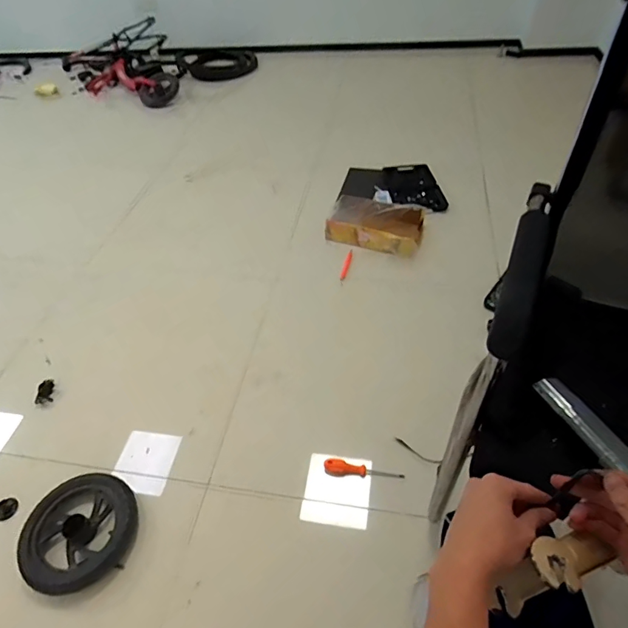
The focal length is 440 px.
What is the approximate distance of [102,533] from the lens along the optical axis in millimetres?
1047

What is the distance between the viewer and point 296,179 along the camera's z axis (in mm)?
1982

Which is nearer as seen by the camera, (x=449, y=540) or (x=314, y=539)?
(x=449, y=540)

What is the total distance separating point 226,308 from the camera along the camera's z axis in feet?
4.947

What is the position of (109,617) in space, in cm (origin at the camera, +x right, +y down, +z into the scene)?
(-44.3, 65.6, 95.5)

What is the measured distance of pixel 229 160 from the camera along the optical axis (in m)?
2.334

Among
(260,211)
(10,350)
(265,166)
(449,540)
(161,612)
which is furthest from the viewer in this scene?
(265,166)

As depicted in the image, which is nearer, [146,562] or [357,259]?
[146,562]

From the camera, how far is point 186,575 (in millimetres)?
1032

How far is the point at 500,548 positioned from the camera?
1.334ft

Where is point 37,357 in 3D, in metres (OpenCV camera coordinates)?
(-0.918, 0.144, 1.465)

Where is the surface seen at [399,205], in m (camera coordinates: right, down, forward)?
(0.336, -0.424, 1.728)

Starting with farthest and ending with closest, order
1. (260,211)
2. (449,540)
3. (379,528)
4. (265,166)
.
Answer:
(265,166) → (260,211) → (379,528) → (449,540)

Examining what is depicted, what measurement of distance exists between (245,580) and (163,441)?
421 mm

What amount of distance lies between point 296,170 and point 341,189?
0.266 m

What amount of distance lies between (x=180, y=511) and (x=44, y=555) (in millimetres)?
302

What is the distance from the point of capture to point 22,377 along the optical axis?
1.409 m

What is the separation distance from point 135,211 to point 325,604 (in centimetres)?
184.1

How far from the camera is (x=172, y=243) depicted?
6.022 feet

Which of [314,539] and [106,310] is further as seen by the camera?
[106,310]

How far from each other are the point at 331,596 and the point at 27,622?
674 mm

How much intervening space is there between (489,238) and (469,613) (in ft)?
5.141

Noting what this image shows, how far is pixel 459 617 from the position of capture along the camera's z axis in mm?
368
